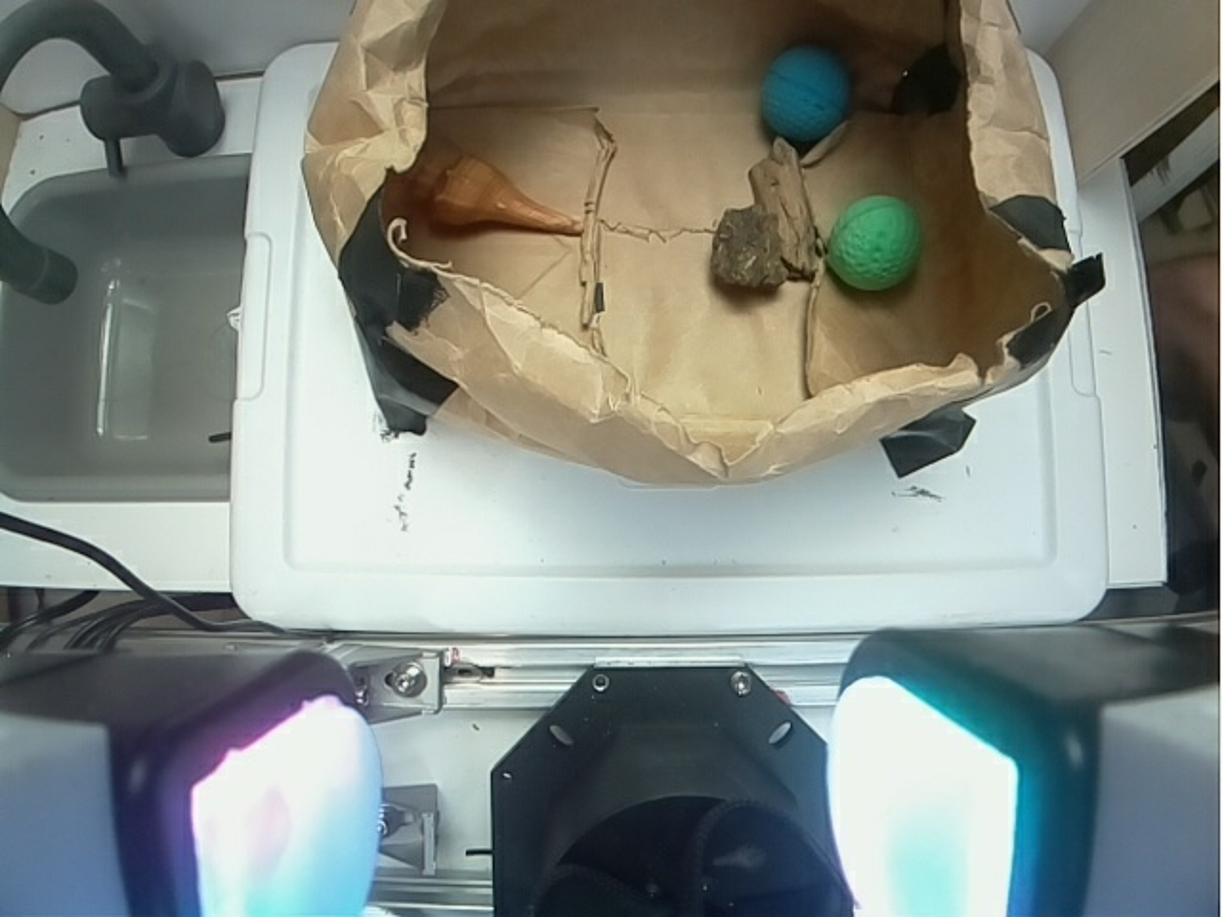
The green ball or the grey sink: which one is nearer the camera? green ball
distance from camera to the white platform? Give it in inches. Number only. 11.4
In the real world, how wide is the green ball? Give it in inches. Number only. 1.5
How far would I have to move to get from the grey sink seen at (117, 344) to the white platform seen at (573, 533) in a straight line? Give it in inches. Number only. 11.1
